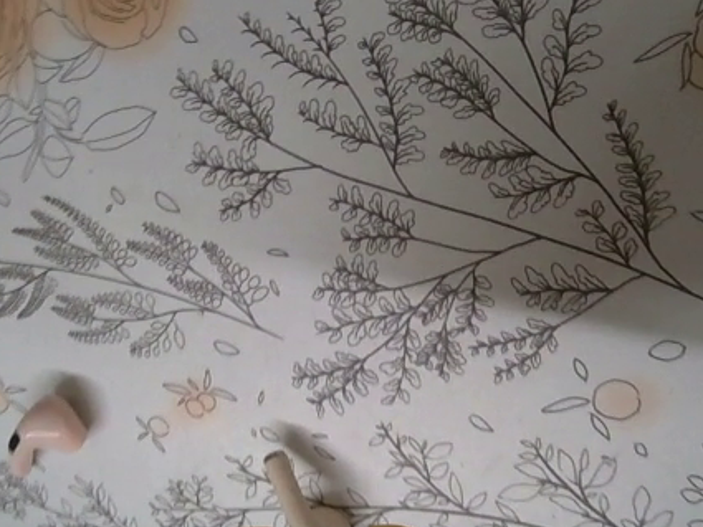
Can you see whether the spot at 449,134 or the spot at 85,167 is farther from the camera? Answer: spot at 85,167
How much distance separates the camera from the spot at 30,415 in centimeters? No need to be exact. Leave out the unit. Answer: 16
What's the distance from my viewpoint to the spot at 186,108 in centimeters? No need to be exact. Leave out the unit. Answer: 14
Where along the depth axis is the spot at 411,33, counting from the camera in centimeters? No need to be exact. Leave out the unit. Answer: 13
